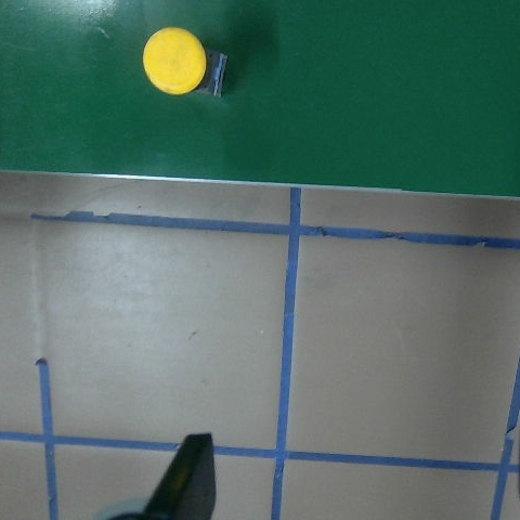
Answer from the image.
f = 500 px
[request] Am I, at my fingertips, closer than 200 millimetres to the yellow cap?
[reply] no
